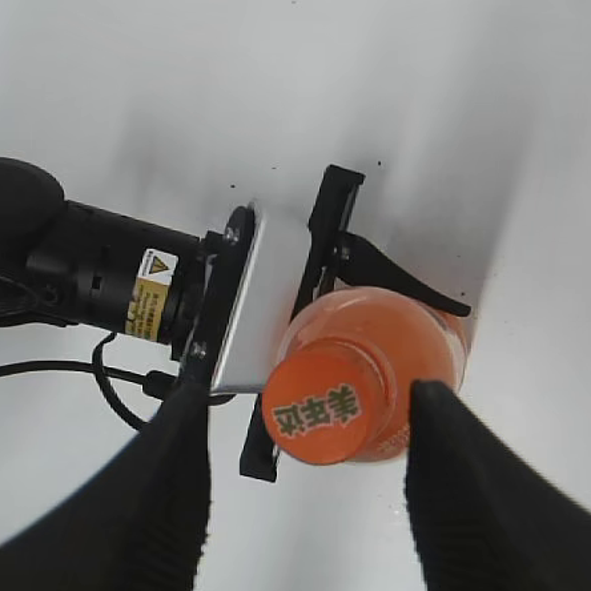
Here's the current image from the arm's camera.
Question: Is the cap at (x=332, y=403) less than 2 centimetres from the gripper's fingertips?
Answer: no

